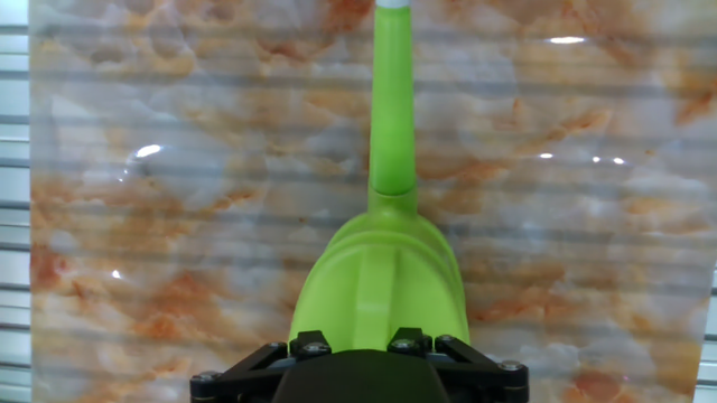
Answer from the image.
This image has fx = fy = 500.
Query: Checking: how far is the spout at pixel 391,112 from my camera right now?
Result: That's 32.7 cm.
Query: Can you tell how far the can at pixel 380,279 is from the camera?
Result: The can at pixel 380,279 sits about 28.1 cm away.
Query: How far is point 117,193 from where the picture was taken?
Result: About 46.5 cm from the camera.
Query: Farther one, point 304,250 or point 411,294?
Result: Point 304,250 is further.
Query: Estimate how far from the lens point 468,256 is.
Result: About 43.6 cm from the camera.
